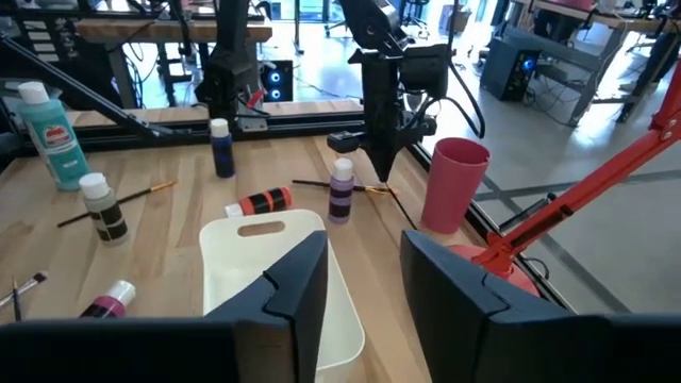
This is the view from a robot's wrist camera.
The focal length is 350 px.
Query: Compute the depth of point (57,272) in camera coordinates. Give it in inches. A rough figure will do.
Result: 16 in
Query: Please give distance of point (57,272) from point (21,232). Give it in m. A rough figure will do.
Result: 0.11 m
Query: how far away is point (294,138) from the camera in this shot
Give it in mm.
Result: 733 mm
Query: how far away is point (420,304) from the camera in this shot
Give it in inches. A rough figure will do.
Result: 4 in
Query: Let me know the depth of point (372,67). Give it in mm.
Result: 517 mm
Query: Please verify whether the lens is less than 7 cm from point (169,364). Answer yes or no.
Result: yes
